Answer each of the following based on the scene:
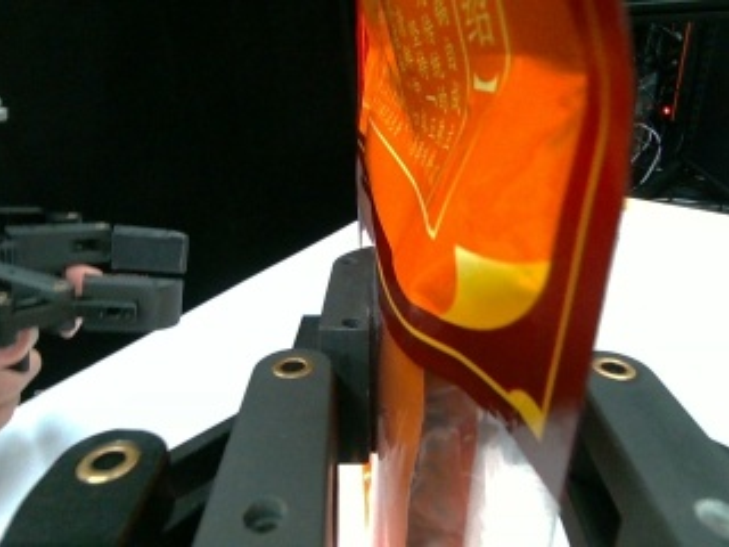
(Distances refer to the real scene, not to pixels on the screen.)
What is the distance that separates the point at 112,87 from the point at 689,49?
1.718m

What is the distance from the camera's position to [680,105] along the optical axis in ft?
5.499

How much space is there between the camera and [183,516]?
6.2 centimetres

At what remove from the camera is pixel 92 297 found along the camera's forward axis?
0.689 ft

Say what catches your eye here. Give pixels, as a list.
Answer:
- packet (481,137)

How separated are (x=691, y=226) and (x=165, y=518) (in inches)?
17.56

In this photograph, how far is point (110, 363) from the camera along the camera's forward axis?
1.195 feet

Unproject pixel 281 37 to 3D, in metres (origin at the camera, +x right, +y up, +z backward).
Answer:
(-0.187, 0.535, -1.126)

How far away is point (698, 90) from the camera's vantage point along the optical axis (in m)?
1.636

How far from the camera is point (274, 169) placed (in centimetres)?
119.8

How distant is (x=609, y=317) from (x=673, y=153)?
1.745 meters

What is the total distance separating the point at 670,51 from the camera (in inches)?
63.77

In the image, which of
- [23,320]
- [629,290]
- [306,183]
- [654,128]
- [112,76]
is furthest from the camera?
[654,128]

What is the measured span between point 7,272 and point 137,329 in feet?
0.180

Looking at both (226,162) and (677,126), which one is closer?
(226,162)

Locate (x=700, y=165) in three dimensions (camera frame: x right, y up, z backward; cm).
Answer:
(115.4, 37.1, -164.7)

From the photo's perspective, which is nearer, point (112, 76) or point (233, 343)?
point (233, 343)

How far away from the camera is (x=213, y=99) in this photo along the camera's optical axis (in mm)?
1050
